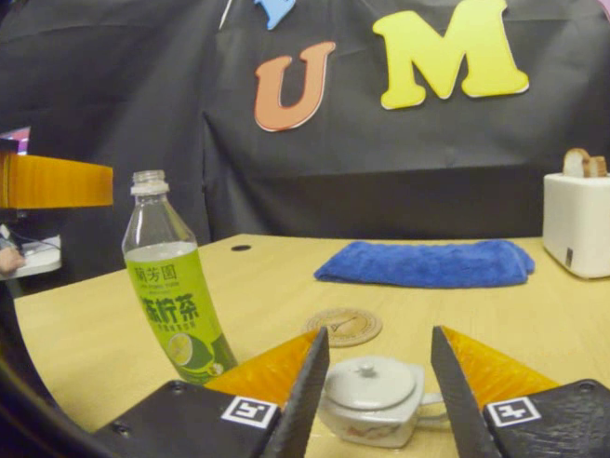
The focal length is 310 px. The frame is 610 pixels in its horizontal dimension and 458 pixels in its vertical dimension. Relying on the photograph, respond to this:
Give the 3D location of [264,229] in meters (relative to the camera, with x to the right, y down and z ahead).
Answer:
(-0.144, 0.001, 1.083)

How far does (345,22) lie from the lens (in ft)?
2.334

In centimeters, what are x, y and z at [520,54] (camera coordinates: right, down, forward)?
(43.2, -43.2, 43.4)

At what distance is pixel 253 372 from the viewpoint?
0.104 metres

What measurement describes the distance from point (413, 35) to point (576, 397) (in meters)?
0.834

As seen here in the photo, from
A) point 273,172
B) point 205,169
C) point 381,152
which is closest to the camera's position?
point 381,152

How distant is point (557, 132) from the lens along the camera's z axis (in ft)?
1.429

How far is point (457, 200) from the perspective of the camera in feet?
2.084

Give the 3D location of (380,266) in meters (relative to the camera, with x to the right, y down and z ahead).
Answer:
(0.134, 0.077, 0.535)

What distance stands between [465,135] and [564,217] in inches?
12.53

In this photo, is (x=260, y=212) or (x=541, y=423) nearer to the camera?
(x=541, y=423)

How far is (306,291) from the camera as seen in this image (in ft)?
1.601

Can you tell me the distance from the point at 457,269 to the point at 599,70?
1.856ft

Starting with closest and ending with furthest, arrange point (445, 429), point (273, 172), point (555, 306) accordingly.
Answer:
point (445, 429) < point (555, 306) < point (273, 172)

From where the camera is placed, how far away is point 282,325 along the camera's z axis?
37.5 cm

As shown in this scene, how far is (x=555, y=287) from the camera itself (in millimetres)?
316

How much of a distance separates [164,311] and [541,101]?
72.0cm

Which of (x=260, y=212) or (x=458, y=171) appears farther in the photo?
(x=260, y=212)

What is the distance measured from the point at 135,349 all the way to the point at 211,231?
933 mm

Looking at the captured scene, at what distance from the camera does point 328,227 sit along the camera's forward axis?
35.45 inches

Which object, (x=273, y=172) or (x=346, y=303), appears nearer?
(x=346, y=303)

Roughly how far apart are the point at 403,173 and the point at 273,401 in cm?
69.7

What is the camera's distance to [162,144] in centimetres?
103.4
